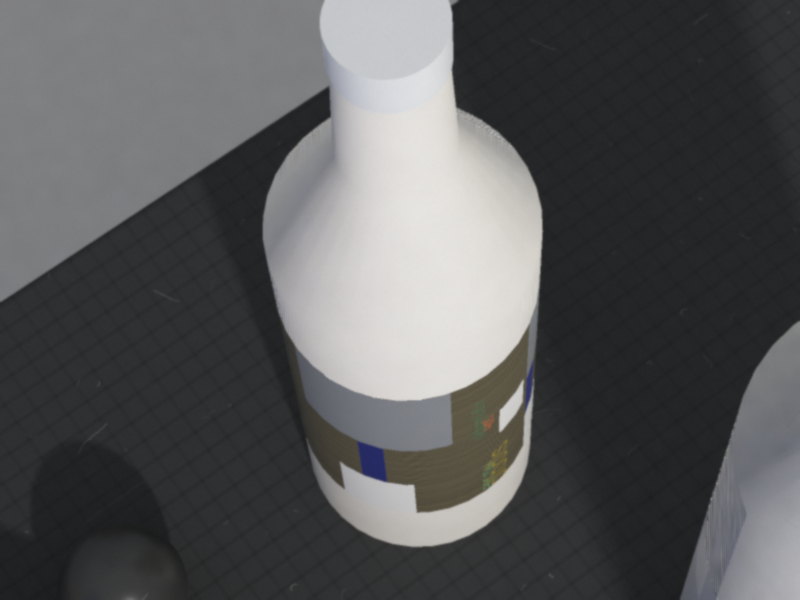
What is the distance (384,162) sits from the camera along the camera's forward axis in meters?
0.565

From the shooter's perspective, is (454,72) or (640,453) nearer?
(640,453)

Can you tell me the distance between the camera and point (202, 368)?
0.823 m

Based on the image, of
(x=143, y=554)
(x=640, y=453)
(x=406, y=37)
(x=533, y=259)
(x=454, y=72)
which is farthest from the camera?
(x=454, y=72)

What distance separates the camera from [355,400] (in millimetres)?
666

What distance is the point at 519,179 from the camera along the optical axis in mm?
628

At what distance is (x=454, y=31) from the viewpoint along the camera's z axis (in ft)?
2.850

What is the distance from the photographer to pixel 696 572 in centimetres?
66.0

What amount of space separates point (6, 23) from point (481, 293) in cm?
102.0

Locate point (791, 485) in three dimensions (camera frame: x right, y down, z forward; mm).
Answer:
(90, 43, 541)

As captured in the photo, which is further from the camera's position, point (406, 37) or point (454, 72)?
point (454, 72)

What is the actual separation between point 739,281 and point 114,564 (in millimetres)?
242

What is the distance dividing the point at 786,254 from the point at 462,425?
19.4 centimetres

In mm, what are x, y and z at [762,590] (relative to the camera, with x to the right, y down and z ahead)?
(89, 71, 576)

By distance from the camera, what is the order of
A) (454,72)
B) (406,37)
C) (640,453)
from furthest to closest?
1. (454,72)
2. (640,453)
3. (406,37)

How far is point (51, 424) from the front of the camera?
0.817 m

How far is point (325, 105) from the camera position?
0.859 metres

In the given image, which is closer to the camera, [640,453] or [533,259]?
[533,259]

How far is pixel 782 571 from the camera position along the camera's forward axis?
0.551 m

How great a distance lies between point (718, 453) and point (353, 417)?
17.5 centimetres

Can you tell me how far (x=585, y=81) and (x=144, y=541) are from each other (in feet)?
0.786

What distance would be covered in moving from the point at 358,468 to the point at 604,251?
153 mm

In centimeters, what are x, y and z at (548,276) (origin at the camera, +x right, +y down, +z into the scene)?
(5.3, -0.8, 83.1)
